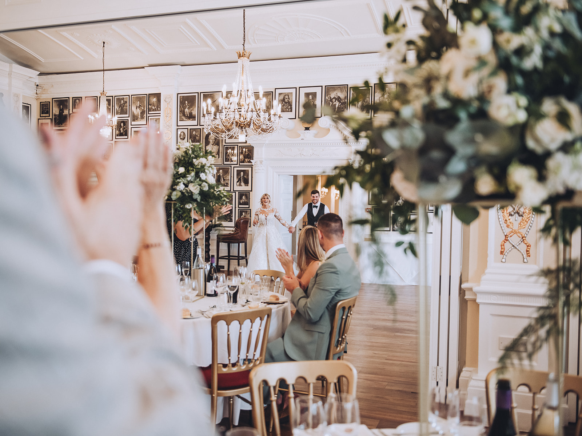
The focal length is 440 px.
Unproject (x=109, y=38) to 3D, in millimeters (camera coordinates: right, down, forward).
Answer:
(-3714, -3670, 9086)

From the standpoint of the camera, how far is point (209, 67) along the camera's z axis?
34.1 feet

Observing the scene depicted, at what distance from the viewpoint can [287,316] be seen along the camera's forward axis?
13.4ft

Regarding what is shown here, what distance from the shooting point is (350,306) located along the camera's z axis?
3.67m

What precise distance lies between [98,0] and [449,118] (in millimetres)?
5382

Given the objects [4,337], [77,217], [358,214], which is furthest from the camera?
[358,214]

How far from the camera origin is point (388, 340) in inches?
237

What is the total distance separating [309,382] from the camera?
2.27 meters

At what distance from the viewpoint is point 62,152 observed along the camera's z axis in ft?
1.53

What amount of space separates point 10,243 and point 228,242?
10.2 meters

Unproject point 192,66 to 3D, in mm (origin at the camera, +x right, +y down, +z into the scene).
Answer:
(-2319, -3571, 10477)

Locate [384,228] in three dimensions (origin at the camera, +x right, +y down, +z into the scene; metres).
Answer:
(0.28, 0.03, 1.31)

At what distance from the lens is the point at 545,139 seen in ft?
2.97

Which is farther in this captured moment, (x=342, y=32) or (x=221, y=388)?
(x=342, y=32)

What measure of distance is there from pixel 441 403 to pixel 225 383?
2141 mm

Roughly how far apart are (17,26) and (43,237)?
6.57 m

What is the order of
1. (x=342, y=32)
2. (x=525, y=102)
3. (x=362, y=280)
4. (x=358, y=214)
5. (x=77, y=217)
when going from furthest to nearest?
(x=362, y=280)
(x=342, y=32)
(x=358, y=214)
(x=525, y=102)
(x=77, y=217)

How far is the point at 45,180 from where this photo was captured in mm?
276

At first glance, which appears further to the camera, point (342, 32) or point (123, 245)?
point (342, 32)

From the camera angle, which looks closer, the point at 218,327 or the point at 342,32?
the point at 218,327

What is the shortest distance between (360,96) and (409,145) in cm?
42

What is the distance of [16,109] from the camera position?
11.1 meters

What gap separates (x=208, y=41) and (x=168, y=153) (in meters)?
9.14
